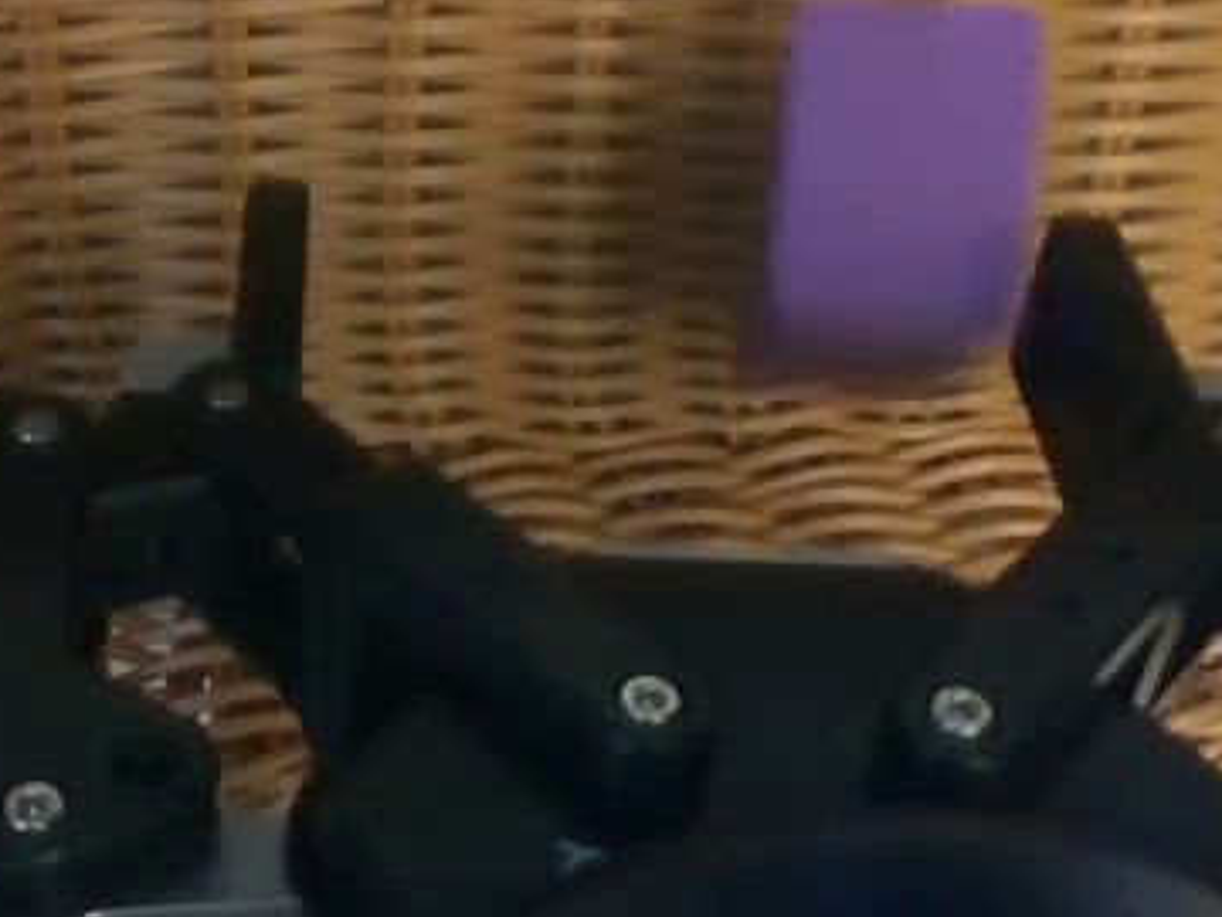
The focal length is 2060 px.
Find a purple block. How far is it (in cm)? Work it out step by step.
Pixel: (911, 134)
Opposite edges: (780, 170), (1033, 194)
Apparent size = sqrt((1033 - 780)^2 + (194 - 170)^2) = 254 px
True size: about 2.6 cm
Distance from the camera = focal length * true size / apparent size = 2060 * 2.6 / 254 = 21.1 cm
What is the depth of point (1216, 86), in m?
0.290
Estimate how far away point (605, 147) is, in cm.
29.1
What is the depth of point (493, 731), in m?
0.146
